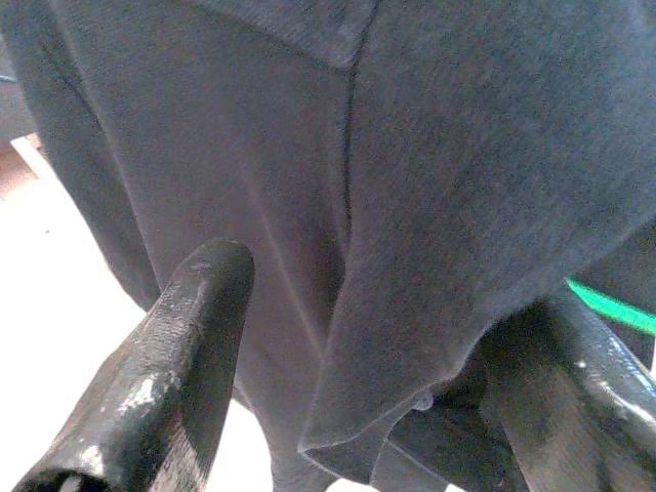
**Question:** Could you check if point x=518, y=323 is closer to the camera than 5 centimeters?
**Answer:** No

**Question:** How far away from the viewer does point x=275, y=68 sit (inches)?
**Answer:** 3.5 inches

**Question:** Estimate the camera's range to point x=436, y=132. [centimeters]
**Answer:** 6.6 centimeters

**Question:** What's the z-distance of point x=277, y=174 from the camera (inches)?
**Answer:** 4.4 inches

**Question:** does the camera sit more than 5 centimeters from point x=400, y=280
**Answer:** Yes

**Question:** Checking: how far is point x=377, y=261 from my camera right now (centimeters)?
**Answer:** 7.4 centimeters

